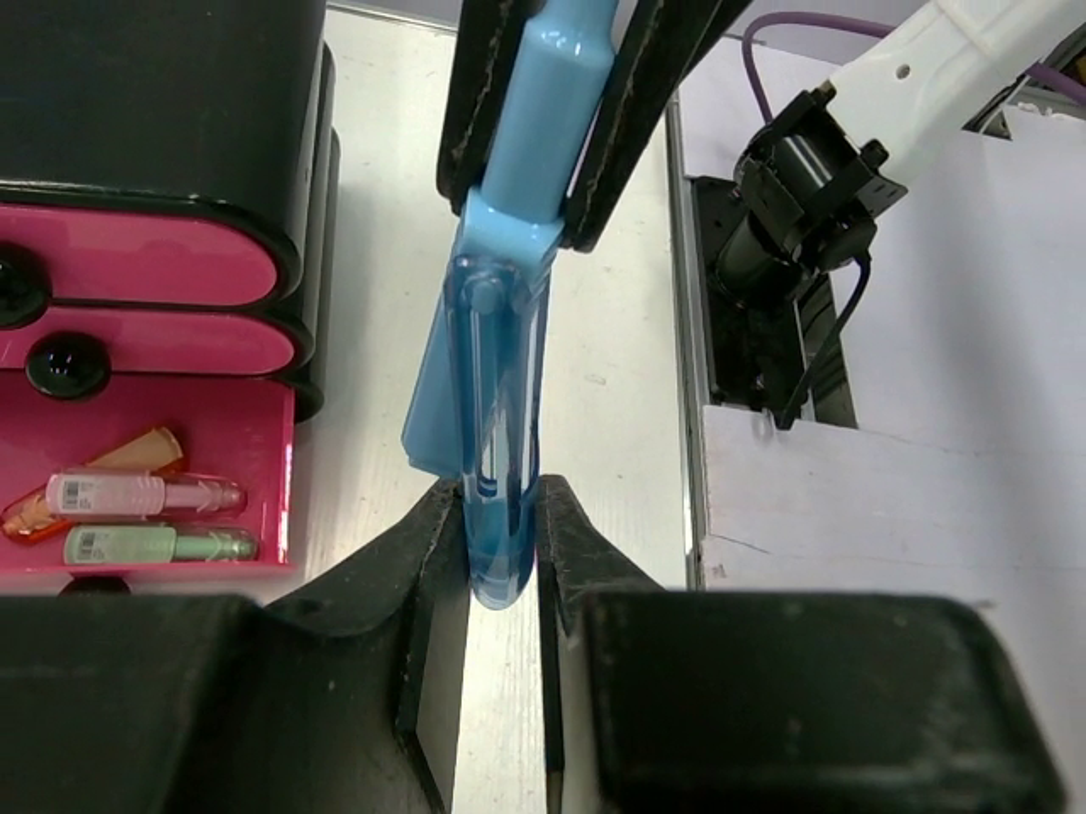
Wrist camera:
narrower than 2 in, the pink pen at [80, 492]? yes
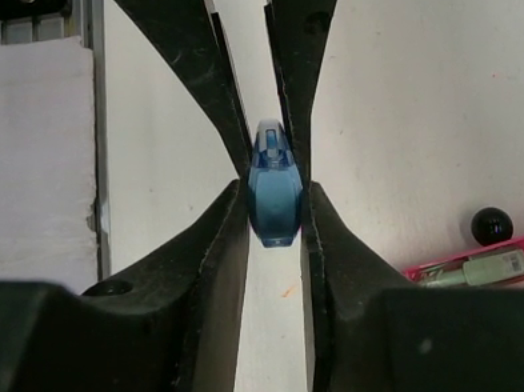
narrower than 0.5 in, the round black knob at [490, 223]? no
